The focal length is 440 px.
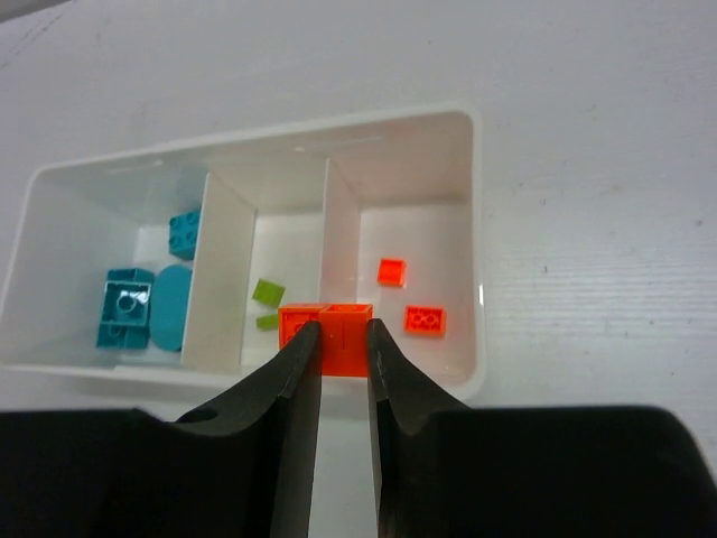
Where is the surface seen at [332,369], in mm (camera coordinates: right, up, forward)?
(-10, -32, 148)

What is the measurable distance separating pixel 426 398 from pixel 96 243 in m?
0.350

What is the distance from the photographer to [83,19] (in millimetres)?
490

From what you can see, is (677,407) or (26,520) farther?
(677,407)

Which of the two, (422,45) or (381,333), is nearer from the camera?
(381,333)

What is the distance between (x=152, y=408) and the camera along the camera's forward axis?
34.1cm

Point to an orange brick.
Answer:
[327, 333]

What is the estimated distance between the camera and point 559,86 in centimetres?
29.6

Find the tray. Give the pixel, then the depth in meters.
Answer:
(476, 213), 0.198 meters

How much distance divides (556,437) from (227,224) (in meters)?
0.297

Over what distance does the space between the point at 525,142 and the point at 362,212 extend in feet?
0.392

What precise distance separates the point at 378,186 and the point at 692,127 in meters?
0.193

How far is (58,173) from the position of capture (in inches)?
12.09

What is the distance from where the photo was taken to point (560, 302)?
266mm

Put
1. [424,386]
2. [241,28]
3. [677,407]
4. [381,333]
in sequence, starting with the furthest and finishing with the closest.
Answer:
1. [241,28]
2. [677,407]
3. [381,333]
4. [424,386]

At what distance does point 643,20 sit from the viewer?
0.288m

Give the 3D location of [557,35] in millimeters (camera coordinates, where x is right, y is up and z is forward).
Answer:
(137, 165, 305)

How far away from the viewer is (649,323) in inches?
9.77

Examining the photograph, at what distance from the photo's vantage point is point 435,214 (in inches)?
11.77
